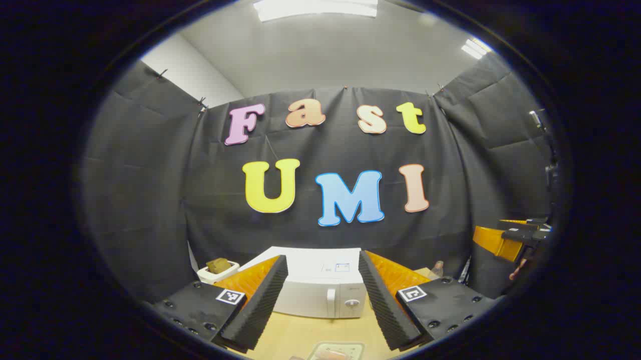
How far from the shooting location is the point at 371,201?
84.2 cm

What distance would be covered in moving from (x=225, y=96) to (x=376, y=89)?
2.37 meters

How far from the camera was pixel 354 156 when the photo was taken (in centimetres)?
89.2

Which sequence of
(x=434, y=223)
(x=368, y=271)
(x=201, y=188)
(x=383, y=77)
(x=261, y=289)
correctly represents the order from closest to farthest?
(x=261, y=289), (x=368, y=271), (x=434, y=223), (x=201, y=188), (x=383, y=77)

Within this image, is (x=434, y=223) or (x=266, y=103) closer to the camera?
(x=434, y=223)

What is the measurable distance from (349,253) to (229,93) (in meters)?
3.07

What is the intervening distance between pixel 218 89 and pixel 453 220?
130.30 inches

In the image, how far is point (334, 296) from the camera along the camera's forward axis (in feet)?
1.14

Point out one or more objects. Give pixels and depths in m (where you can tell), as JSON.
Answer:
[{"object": "small plate", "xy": [341, 347]}, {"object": "white microwave oven", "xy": [315, 285], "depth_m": 0.393}, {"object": "white toaster", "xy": [209, 275], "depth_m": 0.467}, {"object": "desk", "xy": [300, 335]}]

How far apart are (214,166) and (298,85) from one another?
2228 mm

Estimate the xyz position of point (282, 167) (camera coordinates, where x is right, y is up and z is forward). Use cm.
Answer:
(-21.5, 10.3, 88.2)

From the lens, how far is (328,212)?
2.763ft

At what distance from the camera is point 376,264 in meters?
0.12

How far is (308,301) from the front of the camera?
0.38 m

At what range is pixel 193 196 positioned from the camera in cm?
83.6

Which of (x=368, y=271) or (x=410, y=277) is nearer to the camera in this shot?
(x=410, y=277)

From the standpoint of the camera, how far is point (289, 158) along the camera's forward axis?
89.7 cm

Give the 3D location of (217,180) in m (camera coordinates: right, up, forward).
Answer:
(-0.657, 0.026, 0.870)
